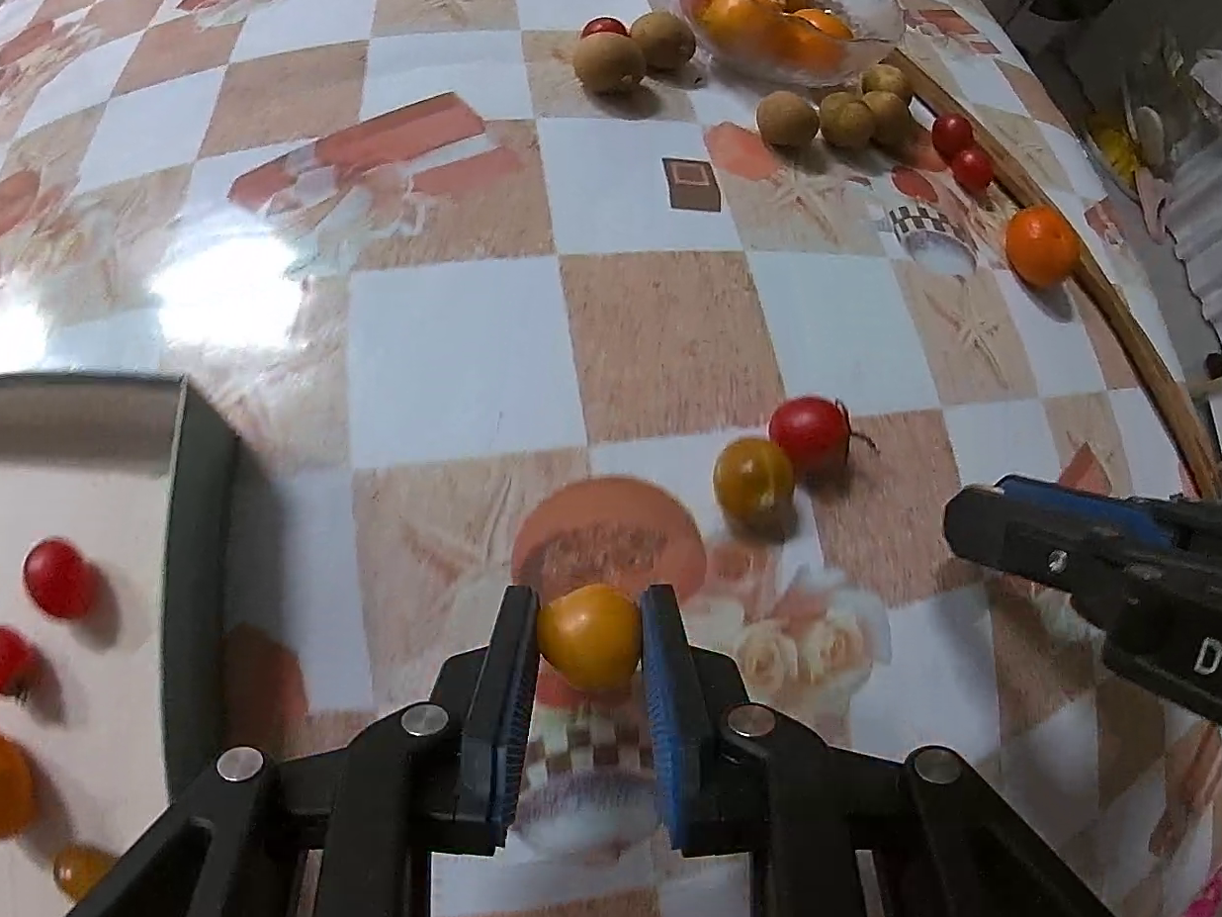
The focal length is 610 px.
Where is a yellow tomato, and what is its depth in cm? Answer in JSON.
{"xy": [752, 482], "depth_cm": 15.5}
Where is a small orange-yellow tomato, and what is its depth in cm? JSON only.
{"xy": [589, 634], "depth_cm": 10.6}
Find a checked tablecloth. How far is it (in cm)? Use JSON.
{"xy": [643, 323], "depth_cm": 18.5}
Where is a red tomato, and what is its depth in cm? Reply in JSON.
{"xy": [809, 433], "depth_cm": 16.4}
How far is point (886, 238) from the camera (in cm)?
21.7
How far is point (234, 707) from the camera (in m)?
0.133
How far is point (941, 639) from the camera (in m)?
0.170
